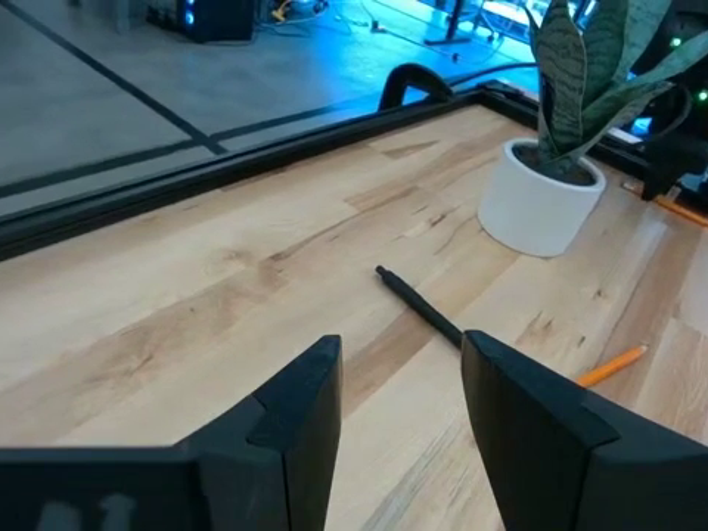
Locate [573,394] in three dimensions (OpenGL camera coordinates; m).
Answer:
(0.034, -0.020, -0.073)

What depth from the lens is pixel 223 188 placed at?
0.43m

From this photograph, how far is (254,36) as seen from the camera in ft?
12.09

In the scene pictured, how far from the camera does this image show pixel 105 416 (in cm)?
24.4

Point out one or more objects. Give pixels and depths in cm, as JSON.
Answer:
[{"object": "pen", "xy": [418, 306], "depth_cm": 35.2}]

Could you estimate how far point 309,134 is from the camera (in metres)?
0.51

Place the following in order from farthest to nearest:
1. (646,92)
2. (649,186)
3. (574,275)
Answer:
(649,186), (574,275), (646,92)

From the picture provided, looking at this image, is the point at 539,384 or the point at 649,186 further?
the point at 649,186

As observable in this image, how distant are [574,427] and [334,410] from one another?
4.4 centimetres

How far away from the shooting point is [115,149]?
2068 mm

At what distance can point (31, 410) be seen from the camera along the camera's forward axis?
0.24m

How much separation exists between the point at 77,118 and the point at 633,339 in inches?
97.21

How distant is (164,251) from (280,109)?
2572 millimetres

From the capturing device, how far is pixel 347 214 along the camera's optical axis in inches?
17.20

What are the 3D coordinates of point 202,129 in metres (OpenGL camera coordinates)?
(-0.747, 0.675, -2.371)

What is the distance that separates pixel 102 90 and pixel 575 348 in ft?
8.99

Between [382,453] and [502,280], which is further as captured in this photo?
[502,280]

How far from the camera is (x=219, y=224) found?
0.39 m
